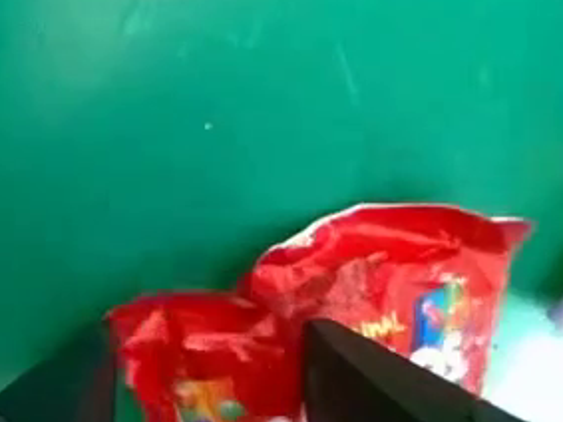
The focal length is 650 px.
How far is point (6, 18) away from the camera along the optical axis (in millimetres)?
83

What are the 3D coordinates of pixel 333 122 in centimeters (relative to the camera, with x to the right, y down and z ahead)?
(0.8, -1.5, 11.4)

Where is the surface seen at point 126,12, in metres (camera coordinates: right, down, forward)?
(-0.022, -0.028, 0.091)

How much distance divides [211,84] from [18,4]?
0.102 ft

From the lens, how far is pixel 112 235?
0.327 ft

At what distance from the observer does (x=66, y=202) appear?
9.4 centimetres

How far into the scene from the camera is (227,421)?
99 millimetres

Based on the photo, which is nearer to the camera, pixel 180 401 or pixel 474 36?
pixel 180 401

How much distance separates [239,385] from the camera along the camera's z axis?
0.327 feet

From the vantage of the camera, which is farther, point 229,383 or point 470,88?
point 470,88

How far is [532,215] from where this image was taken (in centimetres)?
14.5

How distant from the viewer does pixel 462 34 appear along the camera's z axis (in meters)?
0.121

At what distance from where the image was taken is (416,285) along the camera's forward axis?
113 millimetres

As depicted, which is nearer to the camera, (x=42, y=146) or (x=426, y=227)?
(x=42, y=146)

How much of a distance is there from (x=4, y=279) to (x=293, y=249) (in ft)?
0.151

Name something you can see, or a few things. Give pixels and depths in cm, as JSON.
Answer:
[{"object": "red candy packet", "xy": [301, 369], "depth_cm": 10.4}]

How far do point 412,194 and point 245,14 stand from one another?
0.156ft

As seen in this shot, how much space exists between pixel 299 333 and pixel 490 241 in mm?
37
